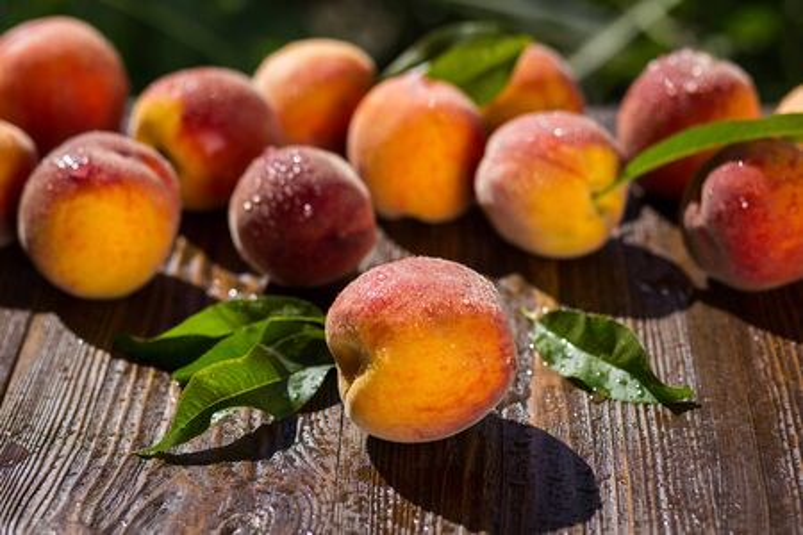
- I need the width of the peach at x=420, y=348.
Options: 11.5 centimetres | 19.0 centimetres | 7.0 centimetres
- 7.0 centimetres
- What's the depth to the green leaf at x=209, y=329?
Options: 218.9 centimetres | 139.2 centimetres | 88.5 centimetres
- 88.5 centimetres
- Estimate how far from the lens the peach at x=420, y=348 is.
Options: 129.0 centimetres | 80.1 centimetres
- 80.1 centimetres
